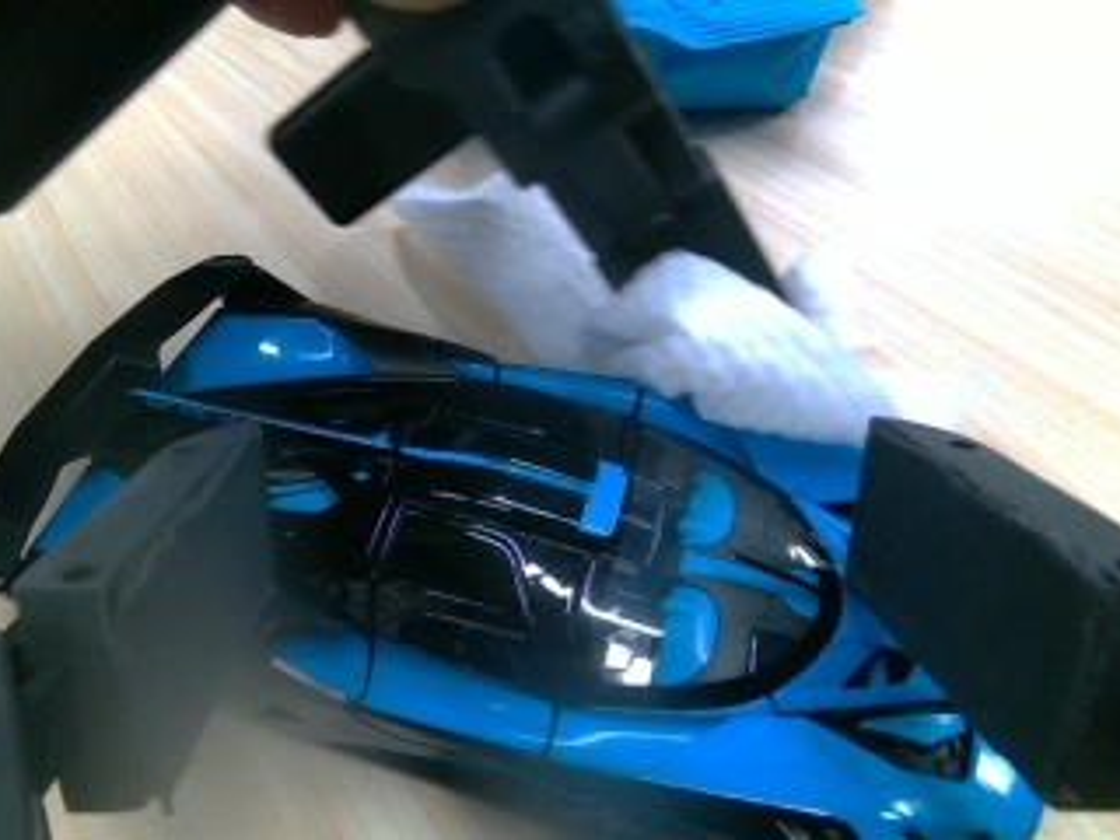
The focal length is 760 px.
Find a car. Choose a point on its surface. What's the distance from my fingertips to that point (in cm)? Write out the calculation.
Where the fingertips would meet: at (556, 463), depth ≈ 11.2 cm
Car: at (561, 607), depth ≈ 9.2 cm
Forward = object depth − fingertip depth = 9.2 − 11.2 = -2.0 cm
Right of the fingertips ≈ -0.1 cm
Down from the fingertips ≈ 1.6 cm
Straight-line distance = √(forward² + right² + down²) = √((-2.0)² + (-0.1)² + 1.6²) = 2.6 cm
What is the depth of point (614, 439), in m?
0.106
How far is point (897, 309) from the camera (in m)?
0.165
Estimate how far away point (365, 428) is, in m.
0.102
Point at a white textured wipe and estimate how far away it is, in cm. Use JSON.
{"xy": [694, 334], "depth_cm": 10.2}
